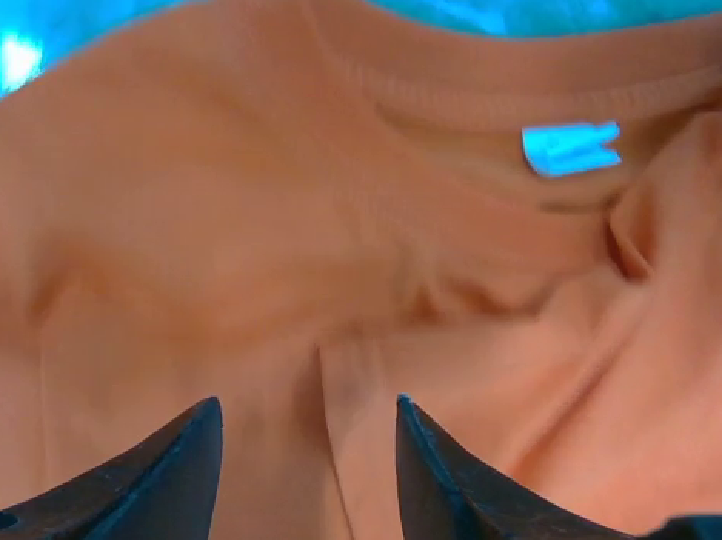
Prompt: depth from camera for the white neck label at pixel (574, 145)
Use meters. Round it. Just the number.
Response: 0.20

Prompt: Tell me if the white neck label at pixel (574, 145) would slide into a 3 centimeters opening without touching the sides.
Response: yep

